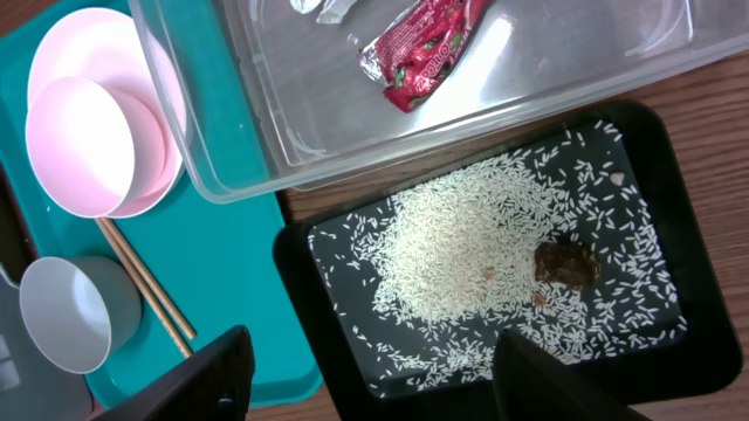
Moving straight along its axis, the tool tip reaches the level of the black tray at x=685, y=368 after 11.3 cm.
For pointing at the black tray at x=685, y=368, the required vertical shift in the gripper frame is down.
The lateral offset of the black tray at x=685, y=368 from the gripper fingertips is 20.8 cm right.
